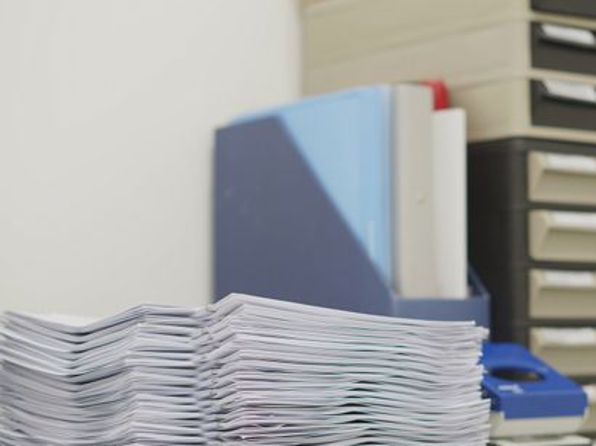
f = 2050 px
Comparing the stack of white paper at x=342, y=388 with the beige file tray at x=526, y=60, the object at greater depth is the beige file tray.
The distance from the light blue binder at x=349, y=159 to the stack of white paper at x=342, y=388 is 39 centimetres.
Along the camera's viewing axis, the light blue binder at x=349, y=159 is 193 centimetres out.
